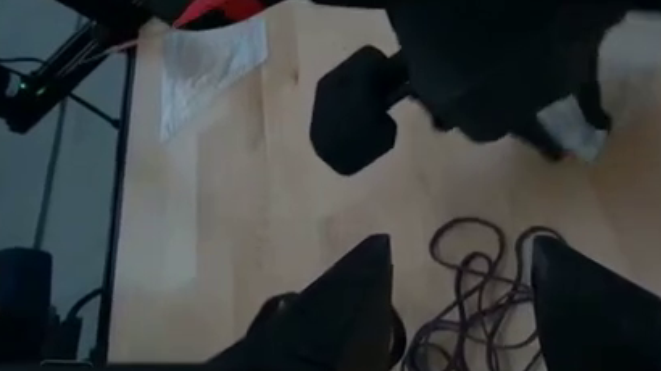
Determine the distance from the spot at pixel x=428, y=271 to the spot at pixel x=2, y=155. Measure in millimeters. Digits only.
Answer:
3423
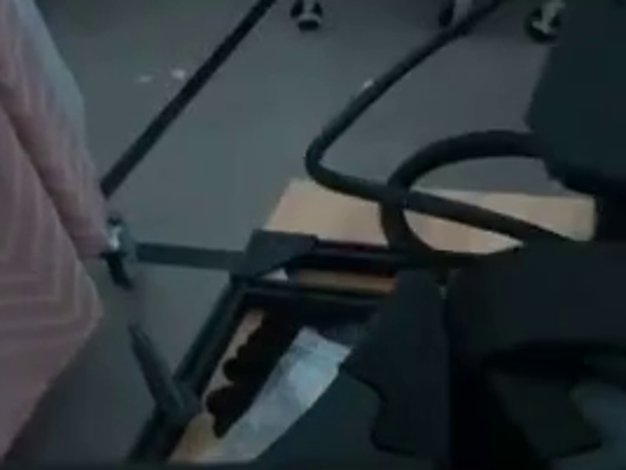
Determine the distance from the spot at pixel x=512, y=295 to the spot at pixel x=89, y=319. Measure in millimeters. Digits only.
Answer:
1342
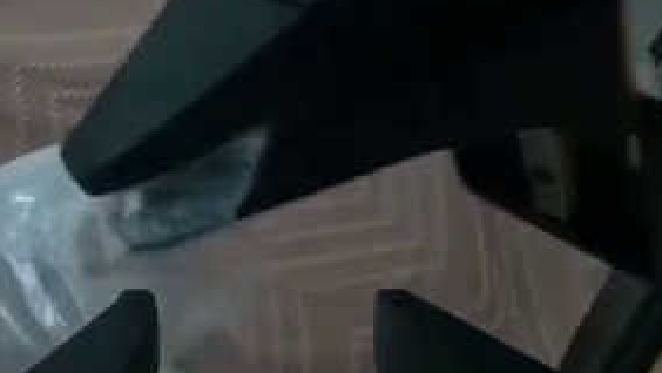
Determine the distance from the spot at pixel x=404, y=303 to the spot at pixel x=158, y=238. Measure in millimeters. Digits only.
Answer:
38
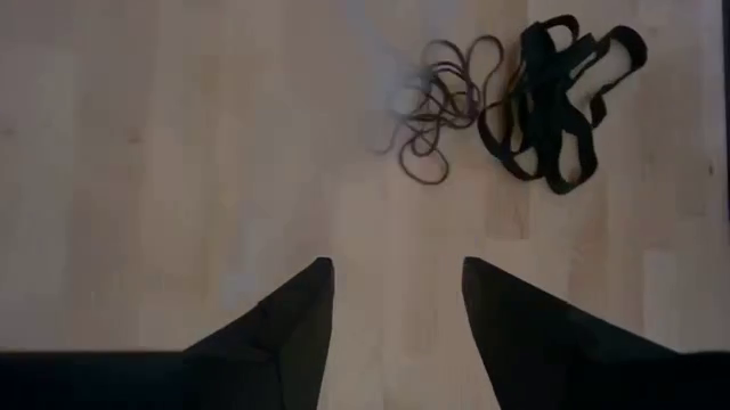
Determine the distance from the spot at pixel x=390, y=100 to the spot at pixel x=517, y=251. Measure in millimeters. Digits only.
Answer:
166
